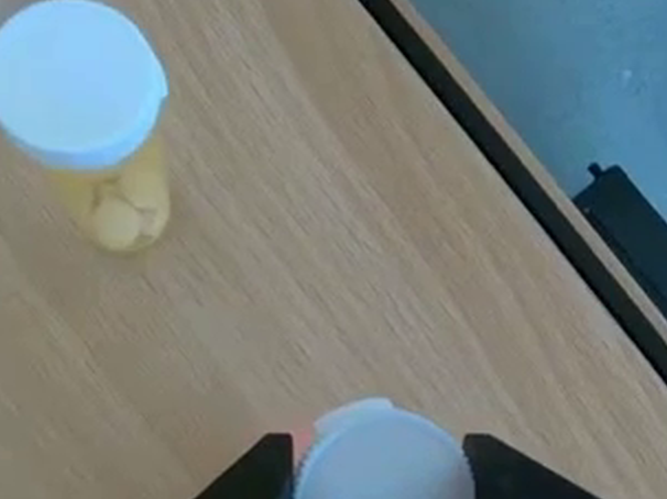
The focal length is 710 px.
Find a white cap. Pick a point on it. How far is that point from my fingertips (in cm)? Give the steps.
Where the fingertips would meet: pixel (378, 468), depth ≈ 10.9 cm
White cap: pixel (73, 71), depth ≈ 10.4 cm
Ahead = object depth − fingertip depth = 10.4 − 10.9 = -0.5 cm
Right of the fingertips ≈ -4.5 cm
Down from the fingertips ≈ -5.9 cm
Straight-line distance = √(ahead² + right² + down²) = √((-0.5)² + (-4.5)² + (-5.9)²) = 7.4 cm
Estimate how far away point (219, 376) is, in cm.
16.0
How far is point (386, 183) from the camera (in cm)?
17.2
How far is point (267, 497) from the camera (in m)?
0.081
